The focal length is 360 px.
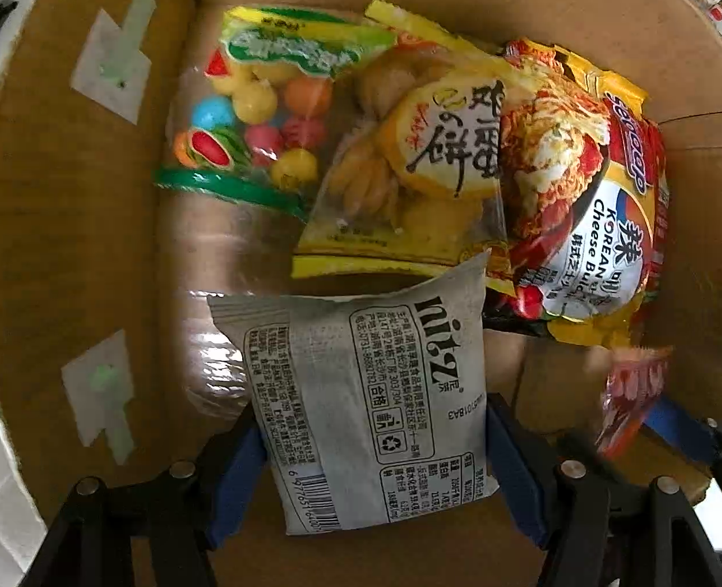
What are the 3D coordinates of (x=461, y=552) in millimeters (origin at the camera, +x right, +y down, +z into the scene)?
(40, 107, 114)

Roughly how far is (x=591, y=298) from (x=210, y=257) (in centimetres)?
18.8

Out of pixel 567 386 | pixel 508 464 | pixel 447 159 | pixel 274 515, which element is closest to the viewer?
pixel 508 464

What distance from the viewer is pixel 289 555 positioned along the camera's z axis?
11.0 cm

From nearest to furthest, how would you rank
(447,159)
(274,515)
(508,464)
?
(508,464)
(447,159)
(274,515)

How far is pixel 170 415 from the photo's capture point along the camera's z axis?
6.32 inches

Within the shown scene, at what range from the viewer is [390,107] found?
0.12m

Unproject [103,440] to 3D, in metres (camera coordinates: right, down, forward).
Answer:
(-0.095, 0.053, 0.097)

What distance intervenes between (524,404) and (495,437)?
4.86 inches

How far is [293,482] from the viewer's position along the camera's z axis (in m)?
0.10

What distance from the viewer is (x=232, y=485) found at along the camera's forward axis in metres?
0.07

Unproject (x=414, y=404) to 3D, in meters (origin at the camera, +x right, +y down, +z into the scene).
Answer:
(0.015, 0.030, 0.093)

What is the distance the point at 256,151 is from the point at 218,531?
122 millimetres

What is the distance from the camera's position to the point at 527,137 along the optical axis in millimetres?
137

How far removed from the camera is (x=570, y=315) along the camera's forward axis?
16.2cm

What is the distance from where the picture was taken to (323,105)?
123 millimetres

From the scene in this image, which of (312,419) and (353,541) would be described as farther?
(353,541)

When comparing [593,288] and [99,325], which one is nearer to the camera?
[99,325]

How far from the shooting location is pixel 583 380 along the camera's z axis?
0.662 ft

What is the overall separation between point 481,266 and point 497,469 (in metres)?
0.06

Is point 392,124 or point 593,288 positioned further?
point 593,288

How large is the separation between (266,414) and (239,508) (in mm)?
28

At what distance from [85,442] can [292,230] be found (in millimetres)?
121
